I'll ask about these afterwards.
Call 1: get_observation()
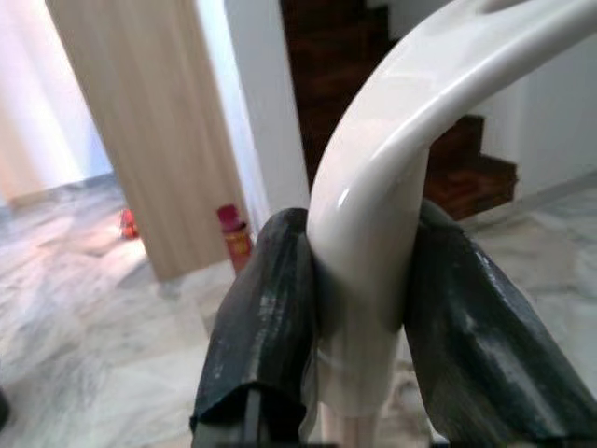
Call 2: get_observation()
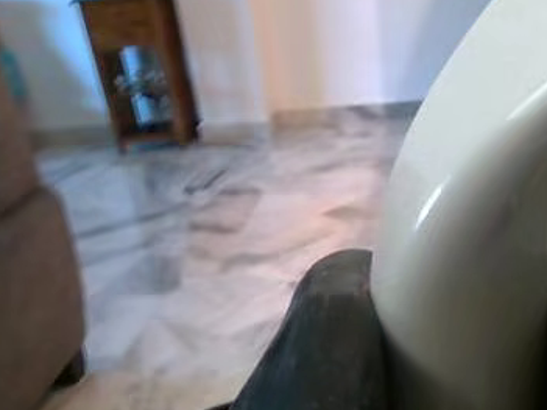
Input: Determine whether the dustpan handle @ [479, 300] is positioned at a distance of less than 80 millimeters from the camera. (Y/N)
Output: Y
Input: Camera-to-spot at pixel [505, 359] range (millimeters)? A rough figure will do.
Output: 67 millimeters
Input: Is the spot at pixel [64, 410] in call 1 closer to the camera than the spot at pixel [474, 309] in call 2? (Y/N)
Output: N
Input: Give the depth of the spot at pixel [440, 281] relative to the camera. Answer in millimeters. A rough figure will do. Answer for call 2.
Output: 63 millimeters
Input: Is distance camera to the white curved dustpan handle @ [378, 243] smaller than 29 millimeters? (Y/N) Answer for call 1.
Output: N
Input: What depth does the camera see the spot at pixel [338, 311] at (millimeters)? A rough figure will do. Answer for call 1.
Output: 77 millimeters
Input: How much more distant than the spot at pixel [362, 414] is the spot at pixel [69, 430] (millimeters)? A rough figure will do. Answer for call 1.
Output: 896 millimeters
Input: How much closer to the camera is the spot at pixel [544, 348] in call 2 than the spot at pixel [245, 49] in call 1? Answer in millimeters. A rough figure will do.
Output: 889 millimeters
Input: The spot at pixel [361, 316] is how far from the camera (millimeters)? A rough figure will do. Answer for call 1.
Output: 77 millimeters
